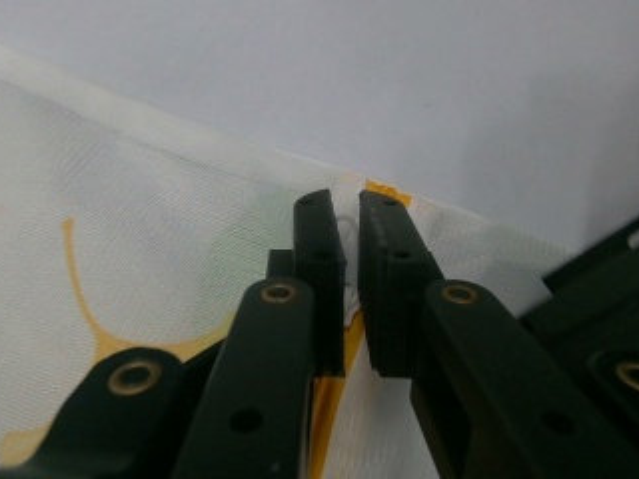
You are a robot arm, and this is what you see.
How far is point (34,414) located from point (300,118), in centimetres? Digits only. 9.8
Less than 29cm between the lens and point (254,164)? Yep.
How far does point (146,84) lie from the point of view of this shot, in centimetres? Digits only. 12.6
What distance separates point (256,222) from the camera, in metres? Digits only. 0.112
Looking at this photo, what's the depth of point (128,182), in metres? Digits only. 0.113
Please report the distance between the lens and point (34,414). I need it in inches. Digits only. 3.6
